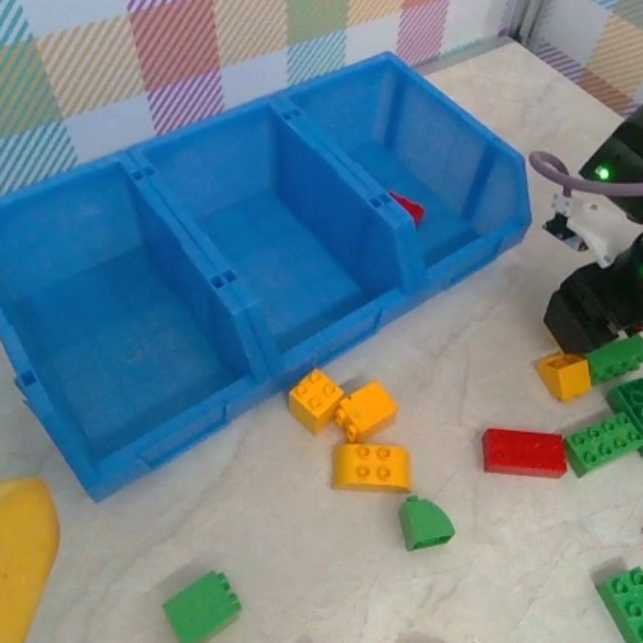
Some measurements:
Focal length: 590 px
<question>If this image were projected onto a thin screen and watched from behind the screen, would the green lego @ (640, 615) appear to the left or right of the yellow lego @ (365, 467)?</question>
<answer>left</answer>
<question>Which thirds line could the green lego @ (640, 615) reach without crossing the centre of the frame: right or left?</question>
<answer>right</answer>
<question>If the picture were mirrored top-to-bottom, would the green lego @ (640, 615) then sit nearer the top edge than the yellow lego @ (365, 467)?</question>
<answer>yes</answer>
